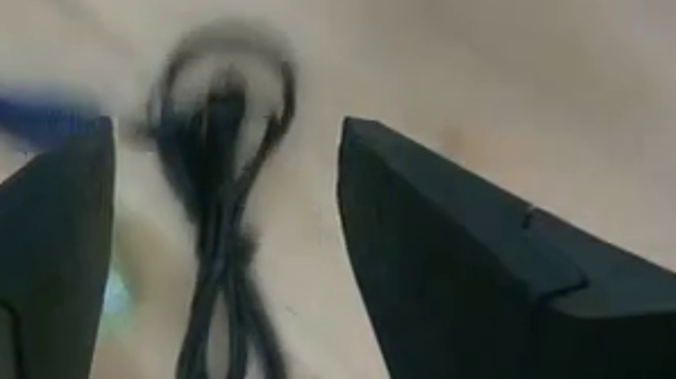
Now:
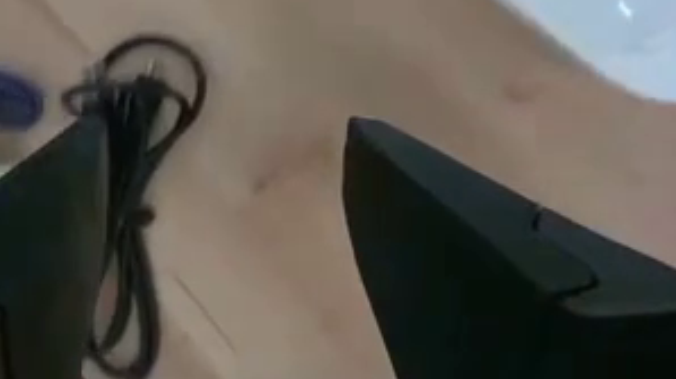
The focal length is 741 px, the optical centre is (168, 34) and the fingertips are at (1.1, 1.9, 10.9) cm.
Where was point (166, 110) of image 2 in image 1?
[250, 124]
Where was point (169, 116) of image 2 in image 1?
[254, 132]
